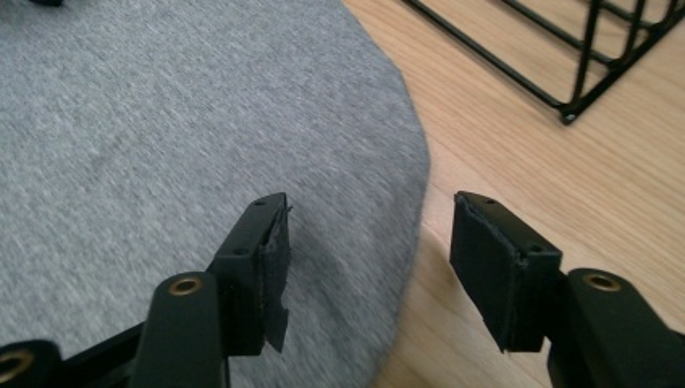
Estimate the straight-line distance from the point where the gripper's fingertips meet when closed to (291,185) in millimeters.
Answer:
27

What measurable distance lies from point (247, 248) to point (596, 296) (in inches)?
2.42

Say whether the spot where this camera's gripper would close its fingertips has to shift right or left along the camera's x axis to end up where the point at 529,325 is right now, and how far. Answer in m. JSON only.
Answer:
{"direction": "right", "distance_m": 0.027}

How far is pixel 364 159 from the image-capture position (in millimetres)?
124

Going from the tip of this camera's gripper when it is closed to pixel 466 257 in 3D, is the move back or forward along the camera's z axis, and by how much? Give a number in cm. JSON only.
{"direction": "back", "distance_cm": 2.7}

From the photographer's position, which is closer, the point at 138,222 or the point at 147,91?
the point at 138,222

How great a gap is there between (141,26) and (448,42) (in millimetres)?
130

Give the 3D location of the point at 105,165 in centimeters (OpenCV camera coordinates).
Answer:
(-7.3, -0.9, 10.8)

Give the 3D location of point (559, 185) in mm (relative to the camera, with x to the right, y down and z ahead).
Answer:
(76, -3, 122)

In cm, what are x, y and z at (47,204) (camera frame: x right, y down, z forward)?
(-8.5, 0.3, 10.1)

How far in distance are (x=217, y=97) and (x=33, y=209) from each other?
0.064 m

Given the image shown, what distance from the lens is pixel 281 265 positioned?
0.082m

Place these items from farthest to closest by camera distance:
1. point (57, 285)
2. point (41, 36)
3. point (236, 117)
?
point (41, 36)
point (236, 117)
point (57, 285)

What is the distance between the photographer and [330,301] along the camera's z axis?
8.8 cm

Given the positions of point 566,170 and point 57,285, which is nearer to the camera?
point 57,285

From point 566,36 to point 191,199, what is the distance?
6.27 inches

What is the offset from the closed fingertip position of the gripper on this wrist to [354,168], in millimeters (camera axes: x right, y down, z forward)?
(-4, -15, 10)

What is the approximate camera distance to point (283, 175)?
0.343 ft

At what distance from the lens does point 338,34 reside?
147 mm

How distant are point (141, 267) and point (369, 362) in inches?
2.54

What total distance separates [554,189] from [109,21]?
7.49 inches

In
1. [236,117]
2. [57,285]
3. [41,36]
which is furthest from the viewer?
[41,36]

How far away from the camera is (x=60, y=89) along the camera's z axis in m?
0.127

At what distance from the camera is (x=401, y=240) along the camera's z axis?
0.112 metres

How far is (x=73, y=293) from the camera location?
3.60 inches

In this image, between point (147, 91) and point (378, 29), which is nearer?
point (147, 91)

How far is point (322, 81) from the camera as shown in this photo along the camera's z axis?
0.455 ft
